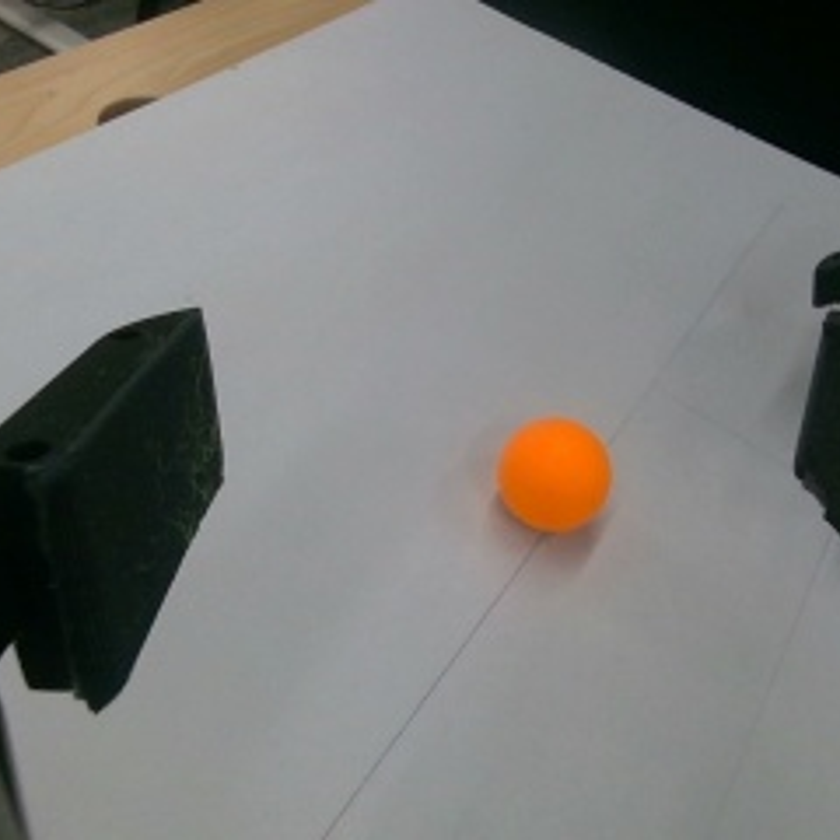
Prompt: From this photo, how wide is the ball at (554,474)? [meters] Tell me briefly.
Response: For the ball at (554,474), the width is 0.04 m.

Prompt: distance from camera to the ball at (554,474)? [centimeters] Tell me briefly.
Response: The ball at (554,474) is at a depth of 25 cm.

